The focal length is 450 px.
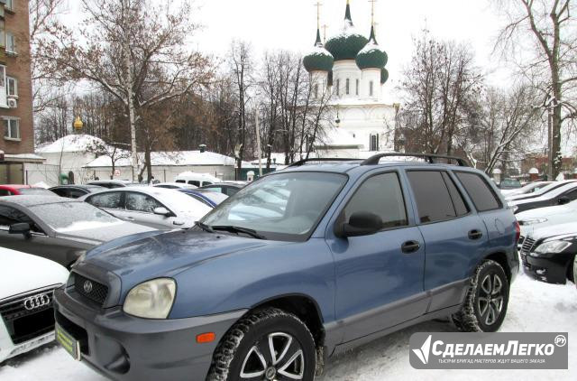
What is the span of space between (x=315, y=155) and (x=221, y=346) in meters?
44.7

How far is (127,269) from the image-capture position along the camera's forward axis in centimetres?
283

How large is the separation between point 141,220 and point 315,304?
664cm

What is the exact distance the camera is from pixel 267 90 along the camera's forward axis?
45.0 metres

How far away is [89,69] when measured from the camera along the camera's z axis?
22.3 metres

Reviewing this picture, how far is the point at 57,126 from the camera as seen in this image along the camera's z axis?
7238cm

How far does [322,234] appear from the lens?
3270mm

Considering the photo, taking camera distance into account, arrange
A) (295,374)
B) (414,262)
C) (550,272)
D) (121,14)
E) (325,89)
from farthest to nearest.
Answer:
(325,89)
(121,14)
(550,272)
(414,262)
(295,374)

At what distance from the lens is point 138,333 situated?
2.50 m

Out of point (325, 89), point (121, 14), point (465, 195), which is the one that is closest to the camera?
point (465, 195)

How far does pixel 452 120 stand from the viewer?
24.0 metres

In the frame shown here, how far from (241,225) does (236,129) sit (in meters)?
45.3

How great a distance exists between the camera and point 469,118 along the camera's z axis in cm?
2628

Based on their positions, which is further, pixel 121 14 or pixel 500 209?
pixel 121 14

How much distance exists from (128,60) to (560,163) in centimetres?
2216

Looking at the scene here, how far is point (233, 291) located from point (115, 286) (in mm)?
721

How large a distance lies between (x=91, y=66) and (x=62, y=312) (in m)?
22.2

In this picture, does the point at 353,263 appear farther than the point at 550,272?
No

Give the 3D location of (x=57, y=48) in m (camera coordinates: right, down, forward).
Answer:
(-11.22, -6.89, 21.75)

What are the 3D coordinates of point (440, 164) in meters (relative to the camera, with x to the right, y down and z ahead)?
(1.59, -0.27, 4.68)

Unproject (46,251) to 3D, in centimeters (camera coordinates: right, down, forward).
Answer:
(-311, 78, 577)

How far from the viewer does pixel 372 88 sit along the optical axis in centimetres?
6369

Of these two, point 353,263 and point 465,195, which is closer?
point 353,263
